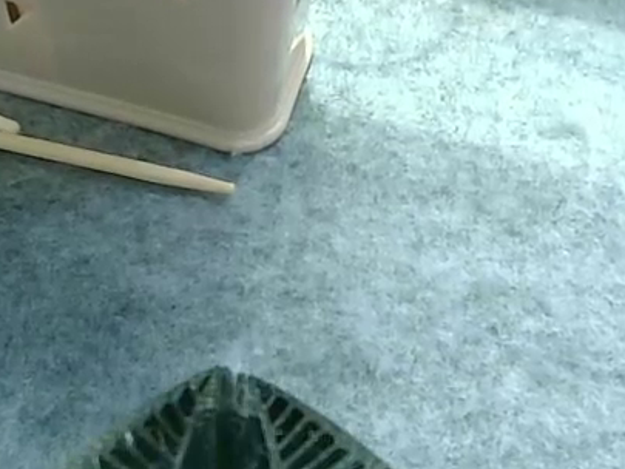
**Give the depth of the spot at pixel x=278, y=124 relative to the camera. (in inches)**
around 9.3 in

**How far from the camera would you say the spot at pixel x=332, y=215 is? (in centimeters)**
around 22.4 cm

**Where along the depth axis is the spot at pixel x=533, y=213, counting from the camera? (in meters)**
around 0.237 m

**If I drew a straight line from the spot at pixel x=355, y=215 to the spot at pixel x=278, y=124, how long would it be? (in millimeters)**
around 42 mm

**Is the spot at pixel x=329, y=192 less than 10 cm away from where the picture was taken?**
no

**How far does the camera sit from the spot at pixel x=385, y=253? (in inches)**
around 8.6 in

